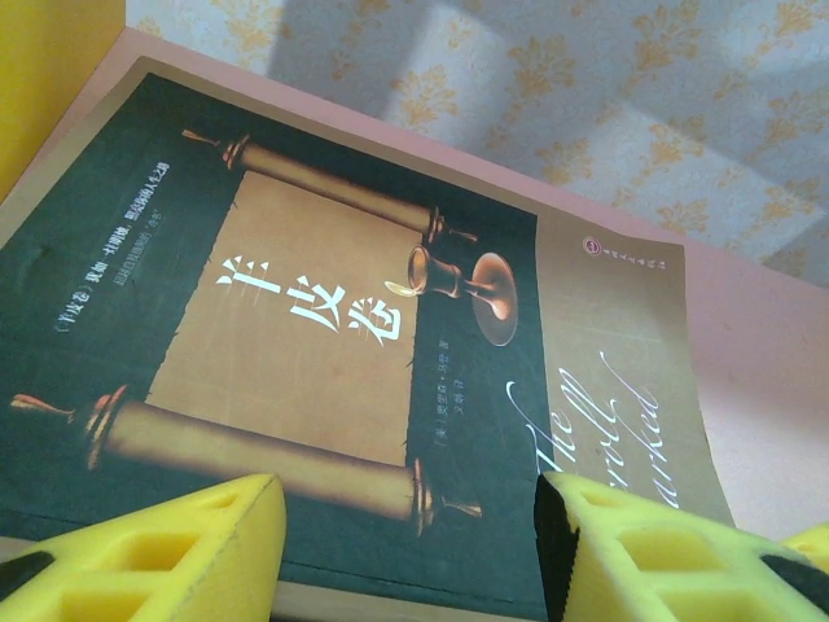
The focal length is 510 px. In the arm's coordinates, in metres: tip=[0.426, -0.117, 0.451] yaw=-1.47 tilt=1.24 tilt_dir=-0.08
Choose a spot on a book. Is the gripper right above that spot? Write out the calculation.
Book: pixel (242, 294)
Going straight down, the gripper lands at: (352, 549)
Gap right in the picture ~ -0.038 m
Gap up in the picture ~ 0.062 m
Picture right, in the arm's axes = (cos(yaw), sin(yaw)) = (cos(-1.47), sin(-1.47)) = (0.101, -0.995)
Picture up, in the arm's axes = (-sin(yaw), cos(yaw)) = (0.995, 0.101)
Move = gap right * picture right + gap up * picture up = -0.038 * (0.101, -0.995) + 0.062 * (0.995, 0.101) = (0.058, 0.044) m
Target = tip + move = (0.426, -0.117) + (0.058, 0.044) = (0.484, -0.073) m
Length of the move = sqrt(0.058**2 + 0.044**2) = 0.073 m
Lined up (within 0.02 m)? 0.073 >= 0.02, so no
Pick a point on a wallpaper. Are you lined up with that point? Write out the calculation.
Wallpaper: pixel (678, 113)
Going straight down, the gripper lands at: (352, 549)
Gap right in the picture ~ 0.245 m
Gap up in the picture ~ 0.370 m
Picture right, in the arm's axes = (cos(yaw), sin(yaw)) = (cos(-1.47), sin(-1.47)) = (0.101, -0.995)
Picture up, in the arm's axes = (-sin(yaw), cos(yaw)) = (0.995, 0.101)
Move = gap right * picture right + gap up * picture up = 0.245 * (0.101, -0.995) + 0.370 * (0.995, 0.101) = (0.393, -0.206) m
Target = tip + move = (0.426, -0.117) + (0.393, -0.206) = (0.819, -0.323) m
Length of the move = sqrt(0.393**2 + (-0.206)**2) = 0.444 m
Lined up (within 0.02 m)? 0.444 >= 0.02, so no
